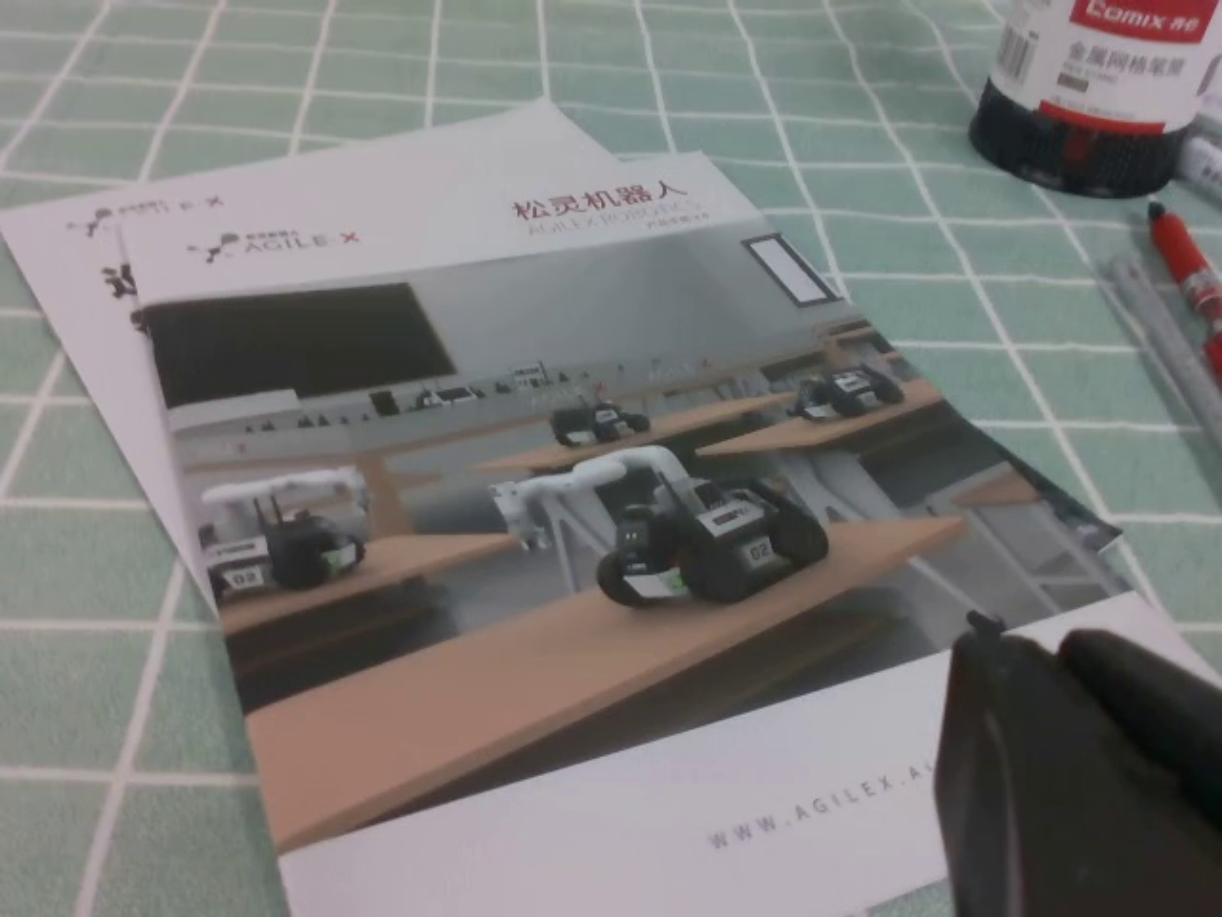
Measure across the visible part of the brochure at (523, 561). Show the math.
Actual size: about 24.0 cm
Edge pixels: (221, 609), (1043, 479)
Apparent size = sqrt((1043 - 221)^2 + (609 - 479)^2) = 832 px
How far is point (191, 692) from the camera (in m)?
0.276
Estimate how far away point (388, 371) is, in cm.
37.4
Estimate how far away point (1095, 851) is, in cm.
7.2
